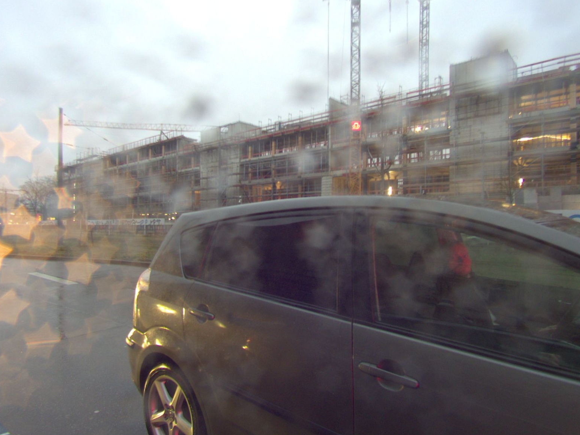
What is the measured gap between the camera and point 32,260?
46.1ft

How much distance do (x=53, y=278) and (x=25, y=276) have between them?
3.07 feet

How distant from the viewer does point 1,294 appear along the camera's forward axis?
7425 millimetres

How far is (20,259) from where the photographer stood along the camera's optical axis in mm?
14616

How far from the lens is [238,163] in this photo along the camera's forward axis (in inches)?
2578

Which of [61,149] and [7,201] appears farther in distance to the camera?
[7,201]

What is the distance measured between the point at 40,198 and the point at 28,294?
26784 millimetres

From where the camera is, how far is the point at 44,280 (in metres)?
9.00

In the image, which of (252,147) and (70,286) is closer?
(70,286)

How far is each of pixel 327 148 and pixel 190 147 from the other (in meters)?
32.1

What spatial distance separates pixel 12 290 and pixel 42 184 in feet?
85.5

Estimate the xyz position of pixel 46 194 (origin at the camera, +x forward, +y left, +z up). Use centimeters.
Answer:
(3002, 2041, 188)

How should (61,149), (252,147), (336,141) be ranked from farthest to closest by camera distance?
(252,147) → (336,141) → (61,149)

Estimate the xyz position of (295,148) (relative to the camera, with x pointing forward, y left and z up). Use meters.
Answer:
(63.62, -0.82, 11.41)

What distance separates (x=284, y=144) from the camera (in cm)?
6519

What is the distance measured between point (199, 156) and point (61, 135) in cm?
4865

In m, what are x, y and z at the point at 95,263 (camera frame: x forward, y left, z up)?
(12.78, 6.87, -1.58)

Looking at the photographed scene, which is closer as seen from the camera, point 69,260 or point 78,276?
point 78,276

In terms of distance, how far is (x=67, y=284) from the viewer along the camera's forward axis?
8.51 meters

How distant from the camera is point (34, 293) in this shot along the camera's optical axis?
7.52 m

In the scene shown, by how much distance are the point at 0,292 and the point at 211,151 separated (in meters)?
62.7

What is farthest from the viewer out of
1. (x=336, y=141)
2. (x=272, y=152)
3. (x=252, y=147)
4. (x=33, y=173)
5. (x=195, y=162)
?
(x=195, y=162)

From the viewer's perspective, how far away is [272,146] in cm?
6054
